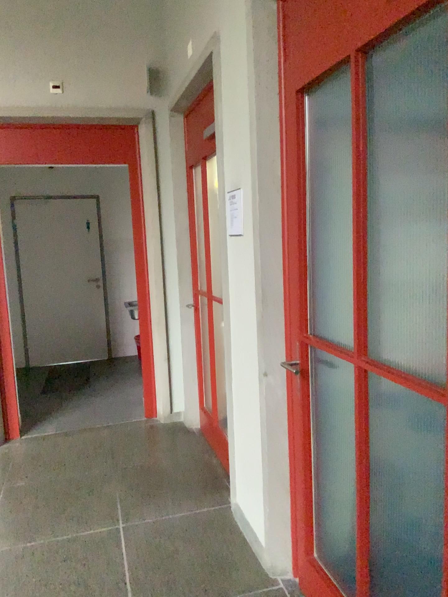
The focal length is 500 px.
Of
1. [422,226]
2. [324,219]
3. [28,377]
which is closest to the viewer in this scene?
[422,226]

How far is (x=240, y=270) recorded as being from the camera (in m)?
2.33

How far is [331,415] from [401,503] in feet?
2.42

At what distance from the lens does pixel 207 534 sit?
8.12 ft

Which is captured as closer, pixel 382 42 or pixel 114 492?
pixel 382 42

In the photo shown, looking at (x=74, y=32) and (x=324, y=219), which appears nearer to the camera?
(x=324, y=219)

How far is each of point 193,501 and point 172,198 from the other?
2.19 m

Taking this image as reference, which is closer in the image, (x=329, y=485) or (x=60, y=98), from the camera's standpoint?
(x=329, y=485)

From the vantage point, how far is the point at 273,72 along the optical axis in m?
1.88

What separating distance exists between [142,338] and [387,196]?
2988 millimetres

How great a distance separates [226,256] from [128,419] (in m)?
2.10

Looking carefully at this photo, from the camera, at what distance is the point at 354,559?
1.62 metres

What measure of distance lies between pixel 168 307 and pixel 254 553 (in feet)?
6.85

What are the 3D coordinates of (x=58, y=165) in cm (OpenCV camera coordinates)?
(-126, -96, 378)

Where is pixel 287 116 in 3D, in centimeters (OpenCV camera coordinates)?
(23, -63, 177)

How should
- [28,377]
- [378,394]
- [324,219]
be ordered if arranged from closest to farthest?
[378,394] < [324,219] < [28,377]

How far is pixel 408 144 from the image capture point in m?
1.24

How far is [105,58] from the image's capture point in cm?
366

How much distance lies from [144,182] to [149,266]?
2.18 feet

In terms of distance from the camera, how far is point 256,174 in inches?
80.3

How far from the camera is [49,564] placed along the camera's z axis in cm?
230

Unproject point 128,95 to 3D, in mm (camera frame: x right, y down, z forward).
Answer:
(-712, -1478, 3727)

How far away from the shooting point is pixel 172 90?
3.40 m
